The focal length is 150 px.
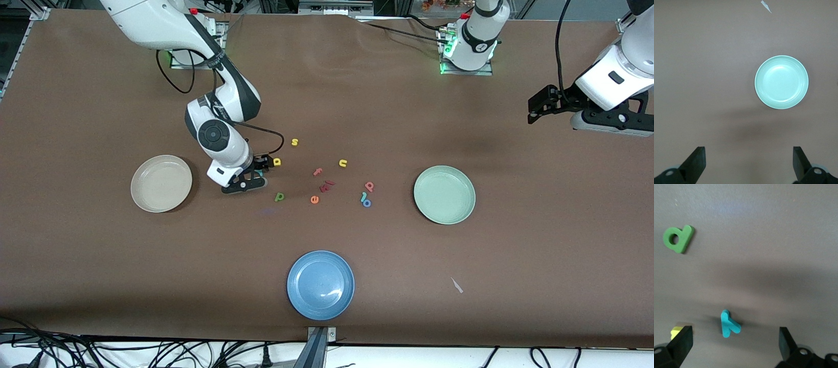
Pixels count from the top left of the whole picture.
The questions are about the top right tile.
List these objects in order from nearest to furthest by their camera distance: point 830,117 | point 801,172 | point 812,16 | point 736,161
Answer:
point 801,172, point 812,16, point 830,117, point 736,161

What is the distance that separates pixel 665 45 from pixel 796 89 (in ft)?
1.681

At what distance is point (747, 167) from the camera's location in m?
0.609

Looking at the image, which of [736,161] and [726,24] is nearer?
[726,24]

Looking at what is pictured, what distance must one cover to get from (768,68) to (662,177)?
19.21 inches

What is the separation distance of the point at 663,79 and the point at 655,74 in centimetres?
3.4

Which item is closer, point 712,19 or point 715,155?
point 712,19

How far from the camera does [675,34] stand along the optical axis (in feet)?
1.861

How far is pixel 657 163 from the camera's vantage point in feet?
2.081

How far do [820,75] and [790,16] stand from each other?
24.3 centimetres

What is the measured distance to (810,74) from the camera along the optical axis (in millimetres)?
546

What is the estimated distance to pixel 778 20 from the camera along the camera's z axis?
53.2cm

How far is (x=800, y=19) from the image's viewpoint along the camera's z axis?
0.525 metres

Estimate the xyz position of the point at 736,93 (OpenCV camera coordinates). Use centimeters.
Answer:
(-3.7, 0.5, 57.6)

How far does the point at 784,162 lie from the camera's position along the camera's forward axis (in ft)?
1.951

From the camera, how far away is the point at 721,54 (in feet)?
1.847

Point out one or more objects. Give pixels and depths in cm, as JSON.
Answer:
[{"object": "green plate", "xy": [781, 82], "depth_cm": 55.2}]

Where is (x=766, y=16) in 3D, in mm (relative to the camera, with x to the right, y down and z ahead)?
(76, -272, 534)
